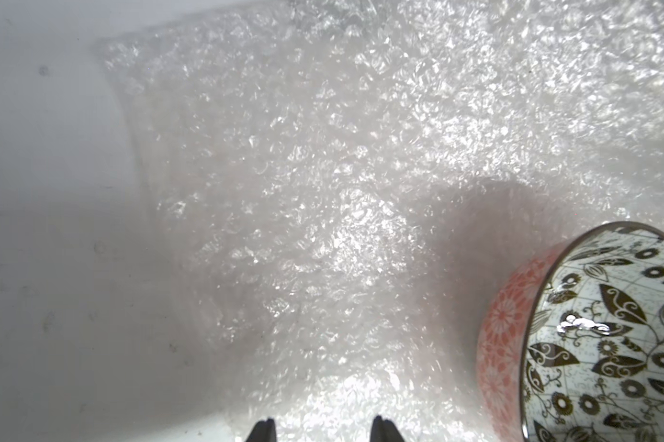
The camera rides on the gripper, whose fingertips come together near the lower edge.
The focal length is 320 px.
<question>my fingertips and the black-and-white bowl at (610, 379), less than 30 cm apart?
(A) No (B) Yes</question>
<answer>B</answer>
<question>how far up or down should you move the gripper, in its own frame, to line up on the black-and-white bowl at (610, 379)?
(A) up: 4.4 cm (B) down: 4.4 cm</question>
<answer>B</answer>
